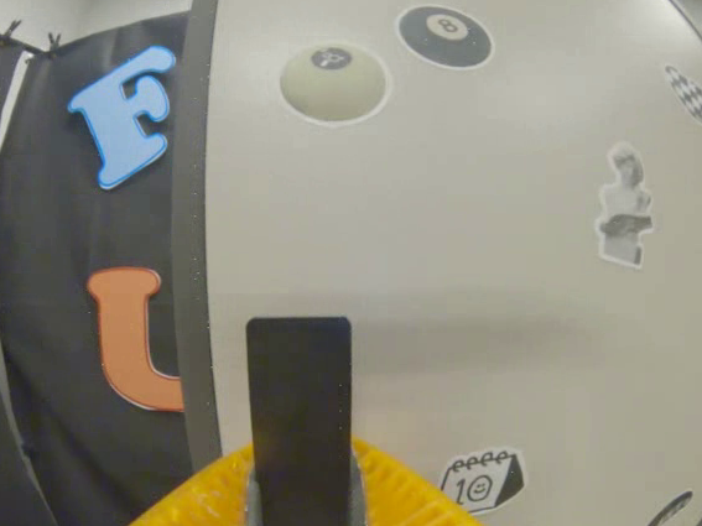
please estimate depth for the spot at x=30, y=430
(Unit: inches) 25.9 in
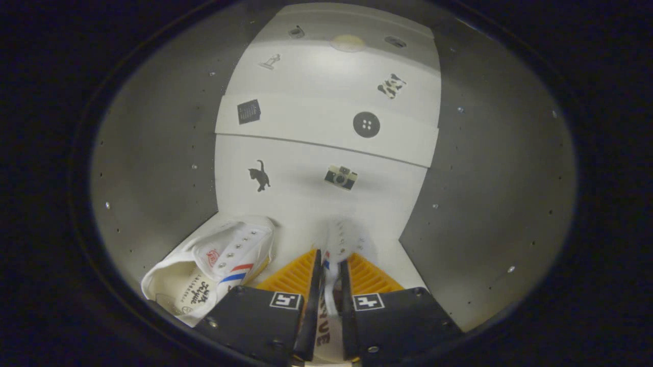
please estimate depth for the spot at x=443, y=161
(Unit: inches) 7.7 in
